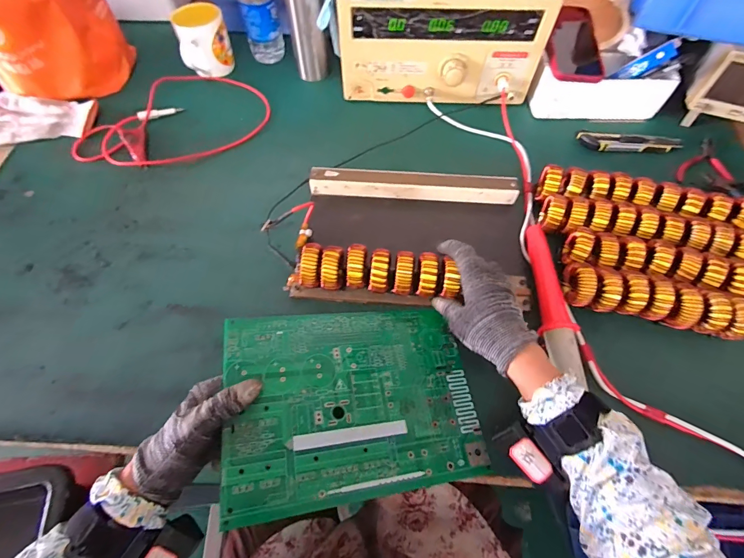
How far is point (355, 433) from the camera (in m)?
0.362
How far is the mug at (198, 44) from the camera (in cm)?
64.8
